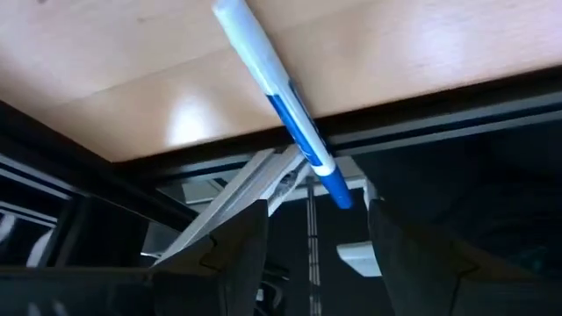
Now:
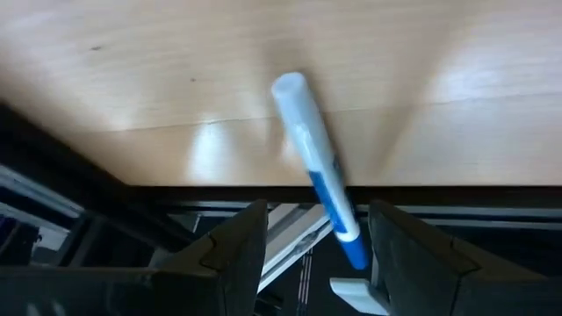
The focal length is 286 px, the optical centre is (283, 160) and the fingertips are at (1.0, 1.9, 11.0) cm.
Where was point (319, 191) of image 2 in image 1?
[284, 121]
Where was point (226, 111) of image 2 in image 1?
[184, 49]
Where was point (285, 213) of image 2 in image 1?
[261, 161]
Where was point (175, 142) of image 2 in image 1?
[146, 101]
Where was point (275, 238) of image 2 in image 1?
[253, 186]
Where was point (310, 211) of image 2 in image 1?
[284, 153]
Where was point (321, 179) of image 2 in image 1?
[281, 103]
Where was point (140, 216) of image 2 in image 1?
[132, 191]
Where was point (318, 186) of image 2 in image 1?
[281, 114]
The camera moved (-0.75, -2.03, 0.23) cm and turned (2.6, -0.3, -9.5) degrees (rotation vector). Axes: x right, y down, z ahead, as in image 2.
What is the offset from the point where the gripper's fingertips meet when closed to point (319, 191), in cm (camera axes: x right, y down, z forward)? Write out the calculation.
In image 1: (284, 121)
Lens distortion: small
Corrected for the turn = (284, 121) rotated by (-2.6, 0.3, 9.5) degrees = (291, 135)
Shift in y = 135 - 191 = -56 px
Pixels from centre = 135 - 160 = -25 px
Depth = (focal length × move down - pixels from centre × move ahead) / shift = (286 × (-2.03) - (-25) × 0.23) / (-56) = (-580.58 - (-5.75)) / (-56) = -574.83 / (-56) = 10.3 cm
Right of the camera = (x - centre x) × depth / focal length = (319 - 283) × 10.3 / 286 = 1.3 cm
Down from the camera = (y - centre y) × depth / focal length = (191 - 160) × 10.3 / 286 = 1.1 cm
Offset = (right, down, depth) - fingertips = (1.3, 1.1, 10.3) - (1.0, 1.9, 11.0) = (0.3, -0.8, -0.7) cm
If I closed now, would that point be between the fingertips? yes
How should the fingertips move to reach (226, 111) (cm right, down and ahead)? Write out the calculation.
In image 1: (184, 49)
Lens distortion: small
Corrected for the turn = (184, 49) rotated by (-2.6, 0.3, 9.5) degrees = (206, 49)
Shift in y = 49 - 111 = -62 px
Pixels from centre = 49 - 160 = -111 px
Depth = (focal length × move down - pixels from centre × move ahead) / shift = (286 × (-2.03) - (-111) × 0.23) / (-62) = (-580.58 - (-25.53)) / (-62) = -555.05 / (-62) = 9.0 cm
Right of the camera = (x - centre x) × depth / focal length = (226 - 283) × 9.0 / 286 = -1.8 cm
Down from the camera = (y - centre y) × depth / focal length = (111 - 160) × 9.0 / 286 = -1.5 cm
Offset = (right, down, depth) - fingertips = (-1.8, -1.5, 9.0) - (1.0, 1.9, 11.0) = (-2.8, -3.4, -2.0) cm
If I closed now, would that point be between the fingertips? no
